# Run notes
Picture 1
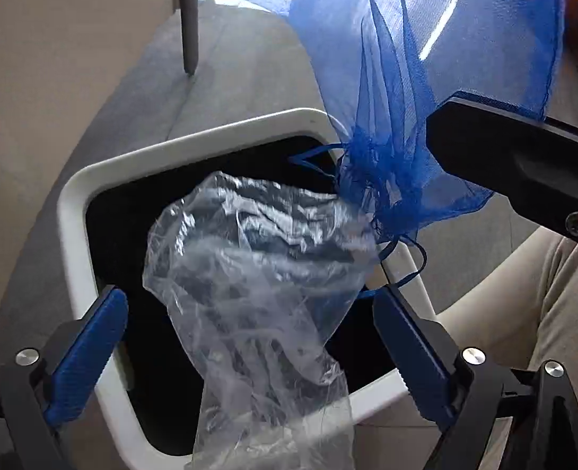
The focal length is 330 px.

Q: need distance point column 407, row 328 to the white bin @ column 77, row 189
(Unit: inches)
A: 7.8
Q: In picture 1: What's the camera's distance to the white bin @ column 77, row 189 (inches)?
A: 6.9
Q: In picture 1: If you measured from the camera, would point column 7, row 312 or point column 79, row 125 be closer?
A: point column 79, row 125
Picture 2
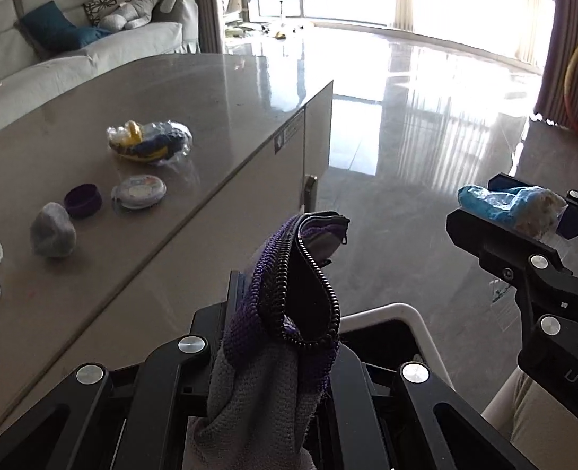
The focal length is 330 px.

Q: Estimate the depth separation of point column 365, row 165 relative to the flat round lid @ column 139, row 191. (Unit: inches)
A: 32.9
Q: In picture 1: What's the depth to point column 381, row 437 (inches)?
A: 13.9
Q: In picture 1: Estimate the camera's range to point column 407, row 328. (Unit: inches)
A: 3.5
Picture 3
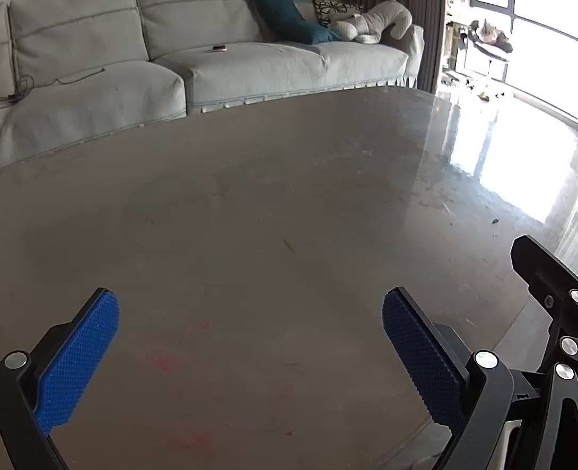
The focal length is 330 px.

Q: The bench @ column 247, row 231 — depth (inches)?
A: 14.8
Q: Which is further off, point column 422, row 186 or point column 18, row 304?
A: point column 422, row 186
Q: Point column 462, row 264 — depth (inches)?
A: 13.7
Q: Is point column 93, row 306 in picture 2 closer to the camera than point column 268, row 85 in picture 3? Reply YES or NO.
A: YES.
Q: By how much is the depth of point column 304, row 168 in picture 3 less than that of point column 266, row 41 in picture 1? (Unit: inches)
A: 5.7
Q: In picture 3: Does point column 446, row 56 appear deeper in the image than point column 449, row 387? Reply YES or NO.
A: YES.
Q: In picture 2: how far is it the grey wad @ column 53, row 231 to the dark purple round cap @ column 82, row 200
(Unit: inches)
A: 3.6
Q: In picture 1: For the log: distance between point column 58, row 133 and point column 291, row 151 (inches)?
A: 10.1
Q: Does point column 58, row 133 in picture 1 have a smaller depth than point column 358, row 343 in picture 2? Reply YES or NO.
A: YES.
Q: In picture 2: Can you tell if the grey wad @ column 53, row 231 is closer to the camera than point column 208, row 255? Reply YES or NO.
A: YES.
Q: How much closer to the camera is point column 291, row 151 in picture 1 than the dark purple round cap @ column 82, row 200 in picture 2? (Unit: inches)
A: 4.0
